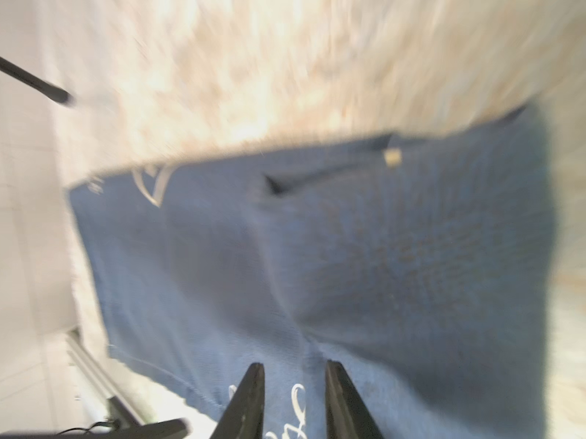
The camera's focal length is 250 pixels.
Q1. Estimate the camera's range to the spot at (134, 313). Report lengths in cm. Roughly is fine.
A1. ~32 cm

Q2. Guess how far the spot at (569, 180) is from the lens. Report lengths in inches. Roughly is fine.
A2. ~4 in

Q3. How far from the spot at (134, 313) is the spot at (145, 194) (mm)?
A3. ~160 mm

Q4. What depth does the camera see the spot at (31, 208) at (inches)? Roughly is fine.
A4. ~19 in

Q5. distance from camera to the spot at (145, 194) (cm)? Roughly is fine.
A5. ~26 cm

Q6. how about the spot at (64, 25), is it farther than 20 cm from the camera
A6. Yep

